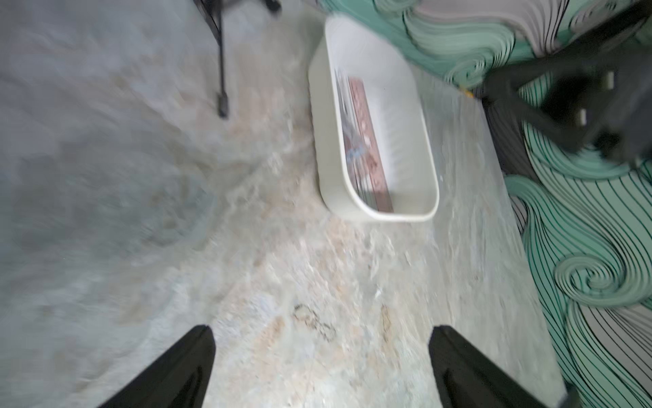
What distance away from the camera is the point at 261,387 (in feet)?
0.66

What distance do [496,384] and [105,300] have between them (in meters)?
0.23

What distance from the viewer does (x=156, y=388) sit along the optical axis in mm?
64

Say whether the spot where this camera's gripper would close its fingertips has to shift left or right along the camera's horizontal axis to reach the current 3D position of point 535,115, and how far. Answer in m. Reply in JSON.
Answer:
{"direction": "right", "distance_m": 0.169}

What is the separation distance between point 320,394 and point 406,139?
0.32 metres

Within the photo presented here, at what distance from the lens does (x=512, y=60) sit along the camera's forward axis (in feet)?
1.99

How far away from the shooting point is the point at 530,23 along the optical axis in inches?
20.51

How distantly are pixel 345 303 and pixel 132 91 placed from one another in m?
0.29

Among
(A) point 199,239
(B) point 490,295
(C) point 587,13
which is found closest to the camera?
(A) point 199,239

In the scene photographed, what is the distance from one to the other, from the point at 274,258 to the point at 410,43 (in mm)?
538

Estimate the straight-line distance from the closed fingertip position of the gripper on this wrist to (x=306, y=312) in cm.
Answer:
15.4

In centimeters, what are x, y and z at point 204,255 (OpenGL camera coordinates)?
(-10.3, -4.0, -20.2)

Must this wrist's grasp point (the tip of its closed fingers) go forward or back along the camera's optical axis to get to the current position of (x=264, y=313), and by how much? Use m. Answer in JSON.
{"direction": "forward", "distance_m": 0.121}

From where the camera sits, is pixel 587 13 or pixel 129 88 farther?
pixel 587 13

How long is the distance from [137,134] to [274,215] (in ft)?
0.45

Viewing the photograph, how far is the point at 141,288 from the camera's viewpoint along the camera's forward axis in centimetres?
17.4

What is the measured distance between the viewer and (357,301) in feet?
0.91

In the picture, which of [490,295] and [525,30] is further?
[525,30]

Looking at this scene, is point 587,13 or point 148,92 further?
point 587,13

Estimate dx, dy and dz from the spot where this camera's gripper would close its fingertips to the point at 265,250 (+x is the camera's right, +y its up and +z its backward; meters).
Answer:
(-0.057, 0.010, -0.136)

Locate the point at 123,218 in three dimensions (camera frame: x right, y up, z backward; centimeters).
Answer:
(-15.6, -0.7, -17.9)

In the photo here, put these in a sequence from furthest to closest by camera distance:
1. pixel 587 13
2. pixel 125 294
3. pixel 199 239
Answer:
pixel 587 13, pixel 199 239, pixel 125 294

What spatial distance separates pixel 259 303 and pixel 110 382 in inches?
4.25

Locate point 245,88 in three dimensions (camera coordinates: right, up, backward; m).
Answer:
(-0.088, 0.130, -0.265)

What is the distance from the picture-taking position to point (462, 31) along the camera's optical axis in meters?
0.51

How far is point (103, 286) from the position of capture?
164 mm

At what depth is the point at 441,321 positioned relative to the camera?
13.74 inches
